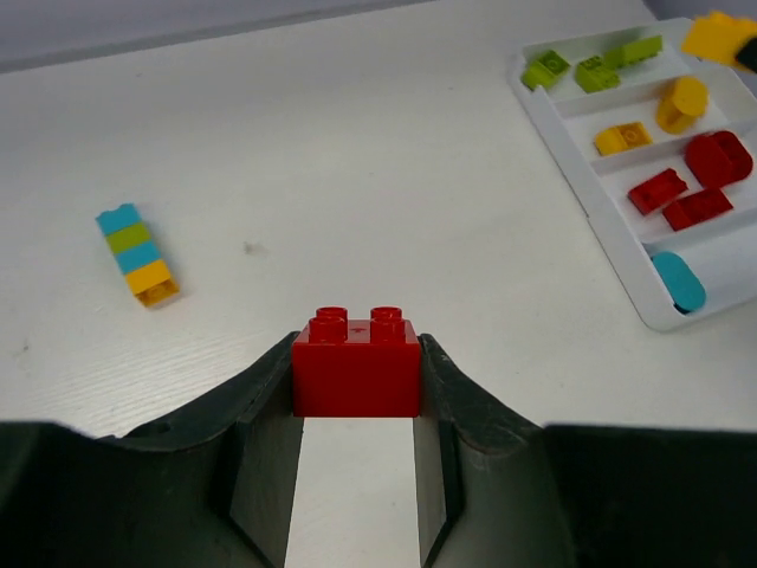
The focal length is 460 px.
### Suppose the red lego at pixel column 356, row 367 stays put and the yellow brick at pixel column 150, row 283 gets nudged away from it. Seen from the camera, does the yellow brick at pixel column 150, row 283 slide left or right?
left

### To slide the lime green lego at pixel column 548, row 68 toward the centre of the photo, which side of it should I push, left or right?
right

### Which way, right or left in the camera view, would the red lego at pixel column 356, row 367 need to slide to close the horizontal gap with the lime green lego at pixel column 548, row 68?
right

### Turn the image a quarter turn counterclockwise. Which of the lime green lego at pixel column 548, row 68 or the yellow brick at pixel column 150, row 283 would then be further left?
the lime green lego

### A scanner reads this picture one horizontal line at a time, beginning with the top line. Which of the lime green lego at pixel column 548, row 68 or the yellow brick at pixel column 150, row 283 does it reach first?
the lime green lego

